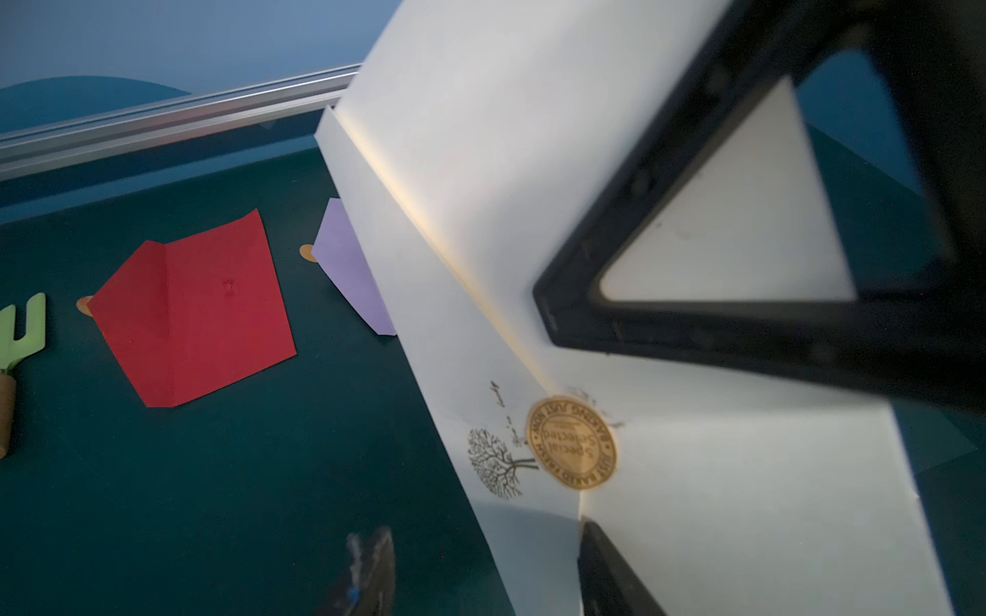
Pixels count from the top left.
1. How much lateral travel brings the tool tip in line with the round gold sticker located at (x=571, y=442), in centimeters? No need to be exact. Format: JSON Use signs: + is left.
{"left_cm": -2}
